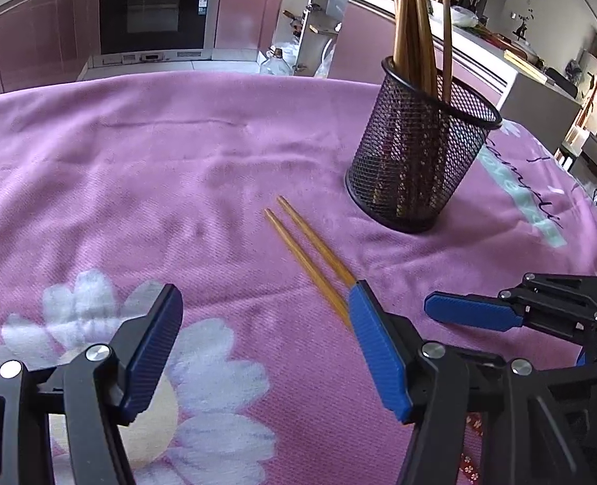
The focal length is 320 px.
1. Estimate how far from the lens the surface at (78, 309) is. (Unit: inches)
5.0
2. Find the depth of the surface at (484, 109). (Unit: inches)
7.3
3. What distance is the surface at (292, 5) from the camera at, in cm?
150.3
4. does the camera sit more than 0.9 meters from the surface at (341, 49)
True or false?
True
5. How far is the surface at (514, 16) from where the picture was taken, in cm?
284.3
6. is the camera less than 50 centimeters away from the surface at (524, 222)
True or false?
True
